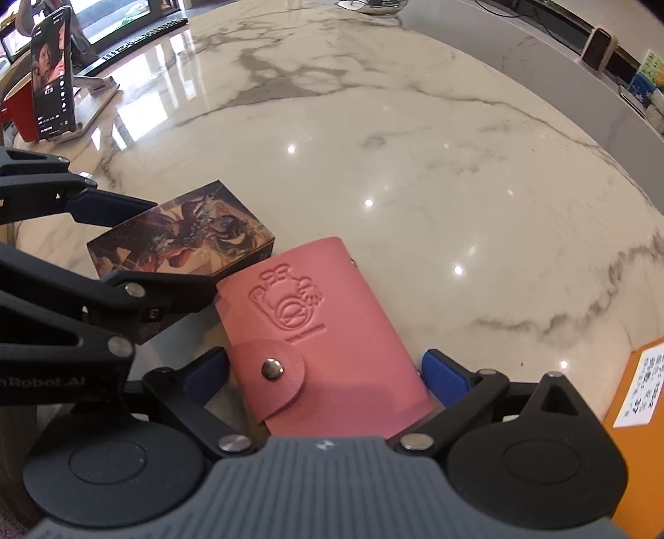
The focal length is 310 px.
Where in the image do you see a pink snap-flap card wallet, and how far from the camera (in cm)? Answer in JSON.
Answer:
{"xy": [328, 340], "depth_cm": 12.3}

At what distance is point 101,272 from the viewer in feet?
0.386

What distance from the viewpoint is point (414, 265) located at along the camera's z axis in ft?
0.581

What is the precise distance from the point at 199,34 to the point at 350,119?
0.353 metres

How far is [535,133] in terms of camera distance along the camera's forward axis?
0.243 metres

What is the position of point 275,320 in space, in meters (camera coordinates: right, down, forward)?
(-0.021, 0.017, 0.125)

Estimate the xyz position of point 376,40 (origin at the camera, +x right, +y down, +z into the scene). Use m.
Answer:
(0.064, -0.312, 0.314)

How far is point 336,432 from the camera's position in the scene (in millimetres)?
106

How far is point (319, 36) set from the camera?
0.315 m

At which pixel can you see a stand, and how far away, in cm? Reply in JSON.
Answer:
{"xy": [92, 109], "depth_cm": 25.2}

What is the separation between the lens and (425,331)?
6.33 inches

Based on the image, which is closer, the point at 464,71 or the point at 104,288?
the point at 104,288

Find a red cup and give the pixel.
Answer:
(19, 114)

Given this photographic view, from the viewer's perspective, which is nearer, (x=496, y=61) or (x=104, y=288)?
(x=104, y=288)

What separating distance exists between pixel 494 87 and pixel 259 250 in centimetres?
33.8

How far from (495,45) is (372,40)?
1.087 meters

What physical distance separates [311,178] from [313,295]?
10.4 centimetres

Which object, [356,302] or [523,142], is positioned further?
[523,142]

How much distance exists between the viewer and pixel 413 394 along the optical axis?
11.4 cm

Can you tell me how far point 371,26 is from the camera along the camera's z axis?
339mm
